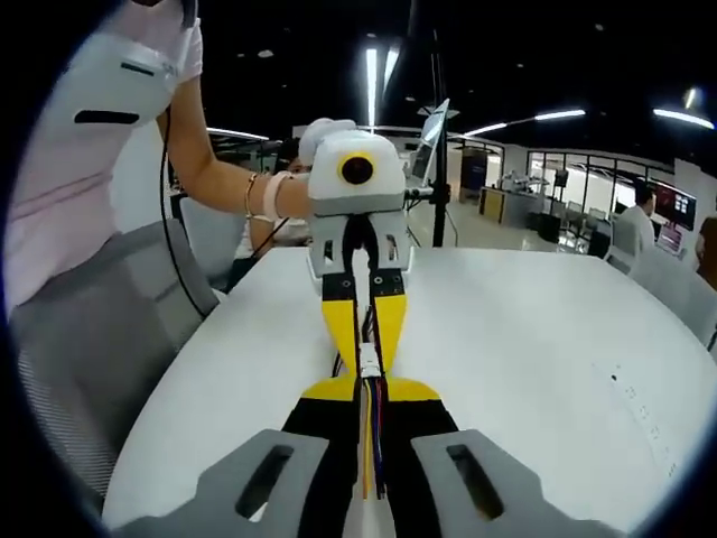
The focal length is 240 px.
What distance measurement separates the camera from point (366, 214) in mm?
195

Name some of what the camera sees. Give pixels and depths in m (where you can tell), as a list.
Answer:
- black stand [437, 168]: 0.647 m
- pink shirt [70, 168]
- white connector [369, 362]: 0.132 m

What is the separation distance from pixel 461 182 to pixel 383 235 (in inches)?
238.23

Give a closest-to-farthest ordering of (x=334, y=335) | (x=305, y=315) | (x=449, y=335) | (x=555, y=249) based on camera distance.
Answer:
1. (x=334, y=335)
2. (x=449, y=335)
3. (x=305, y=315)
4. (x=555, y=249)

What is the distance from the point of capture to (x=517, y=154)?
497.7 centimetres

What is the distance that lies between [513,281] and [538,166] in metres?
6.799

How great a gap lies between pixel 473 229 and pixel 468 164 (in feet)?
8.100

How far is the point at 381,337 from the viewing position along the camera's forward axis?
138mm

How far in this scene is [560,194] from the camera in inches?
148.66

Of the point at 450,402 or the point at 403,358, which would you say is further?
the point at 403,358

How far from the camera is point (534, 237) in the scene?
12.106ft

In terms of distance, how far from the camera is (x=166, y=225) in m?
0.259

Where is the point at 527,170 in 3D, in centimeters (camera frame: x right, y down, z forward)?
(450.4, -285.2, 507.7)

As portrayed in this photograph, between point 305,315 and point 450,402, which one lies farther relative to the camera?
point 305,315

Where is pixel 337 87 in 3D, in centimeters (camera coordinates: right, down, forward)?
(-56.7, -355.6, 351.1)

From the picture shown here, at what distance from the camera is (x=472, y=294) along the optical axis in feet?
1.262

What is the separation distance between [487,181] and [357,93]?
12.541ft

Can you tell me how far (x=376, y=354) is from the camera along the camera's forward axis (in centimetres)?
13.6
